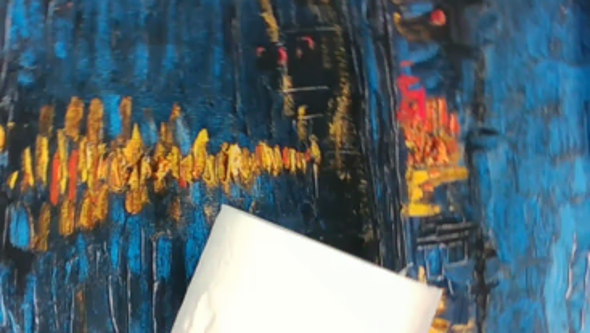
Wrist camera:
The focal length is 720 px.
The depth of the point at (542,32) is 17.5 inches.
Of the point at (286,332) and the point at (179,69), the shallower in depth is the point at (286,332).
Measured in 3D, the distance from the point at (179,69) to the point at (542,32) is 8.5 inches.
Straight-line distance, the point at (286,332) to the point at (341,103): 6.2 inches.
